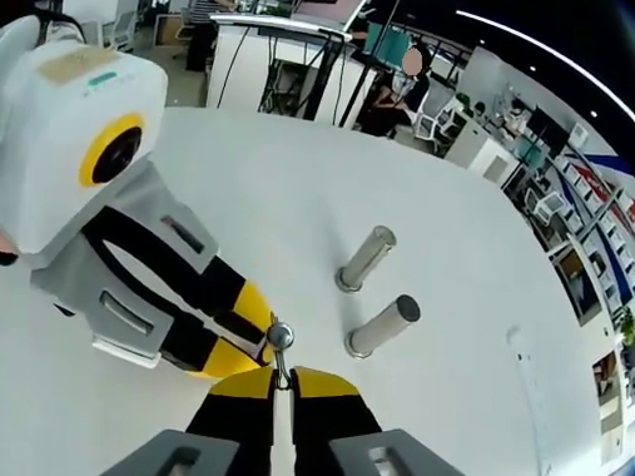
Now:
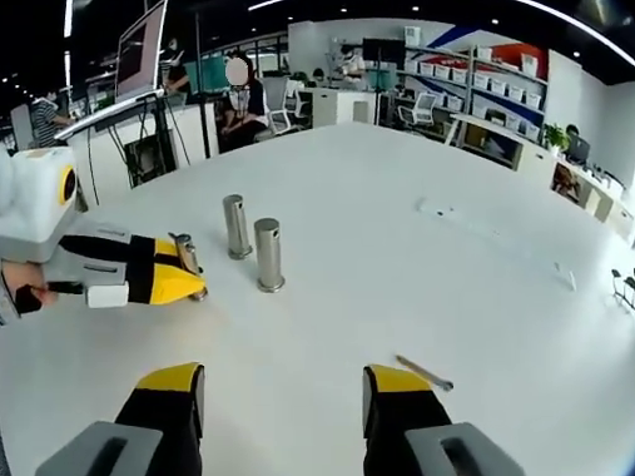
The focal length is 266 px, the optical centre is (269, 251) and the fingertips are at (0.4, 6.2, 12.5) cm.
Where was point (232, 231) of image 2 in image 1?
[359, 260]
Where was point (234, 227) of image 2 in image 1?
[364, 260]
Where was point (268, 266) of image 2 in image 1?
[374, 336]
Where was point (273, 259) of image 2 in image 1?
[383, 336]
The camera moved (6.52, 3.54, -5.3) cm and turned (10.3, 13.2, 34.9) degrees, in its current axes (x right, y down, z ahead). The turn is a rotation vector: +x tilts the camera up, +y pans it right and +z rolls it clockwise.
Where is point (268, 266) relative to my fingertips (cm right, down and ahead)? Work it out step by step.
Same point in image 1: (374, 336)
Lens distortion: too large to triangulate
Depth ≈ 22.1 cm
Right of the camera = (x - centre x) × depth / focal length = (268 - 269) × 22.1 / 266 = -0.1 cm
Down from the camera = (y - centre y) × depth / focal length = (266 - 251) × 22.1 / 266 = 1.2 cm
From the fingertips = (right, down, depth) - fingertips = (-0.1, 1.2, 22.1) - (0.4, 6.2, 12.5) = (-0.5, -5.0, 9.6) cm
Between the fingers? no
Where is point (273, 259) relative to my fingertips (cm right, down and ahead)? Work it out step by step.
Same point in image 1: (383, 336)
Lens distortion: too large to triangulate
Depth ≈ 21.7 cm
Right of the camera = (x - centre x) × depth / focal length = (273 - 269) × 21.7 / 266 = 0.3 cm
Down from the camera = (y - centre y) × depth / focal length = (259 - 251) × 21.7 / 266 = 0.7 cm
From the fingertips = (right, down, depth) - fingertips = (0.3, 0.7, 21.7) - (0.4, 6.2, 12.5) = (-0.1, -5.5, 9.2) cm
Between the fingers? no
